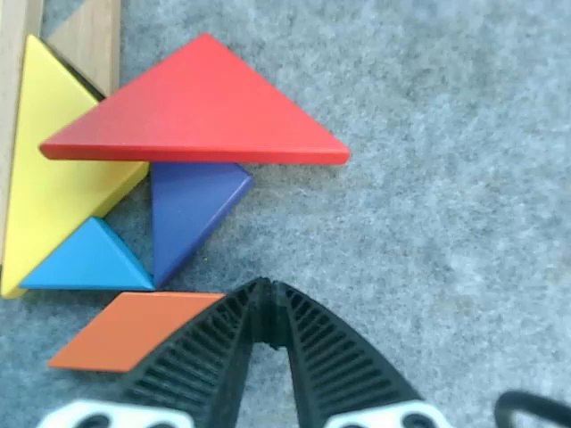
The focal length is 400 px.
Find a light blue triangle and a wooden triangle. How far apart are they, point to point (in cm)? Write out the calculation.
Light blue triangle: pixel (85, 263), depth: about 13.3 cm
Wooden triangle: pixel (89, 37), depth: about 14.5 cm
Offset across the image: about 8.0 cm
Depth offset = 14.5 - 13.3 = 1.2 cm
Total distance = sqrt(offset across the image^2 + depth offset^2) = sqrt(8.0^2 + 1.2^2) = 8.1 cm
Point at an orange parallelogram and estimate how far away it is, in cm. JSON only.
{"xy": [130, 329], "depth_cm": 12.7}
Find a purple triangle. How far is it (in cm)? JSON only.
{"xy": [186, 209], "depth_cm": 13.2}
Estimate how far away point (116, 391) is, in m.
0.080
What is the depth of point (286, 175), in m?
0.142
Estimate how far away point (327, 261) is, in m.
0.137
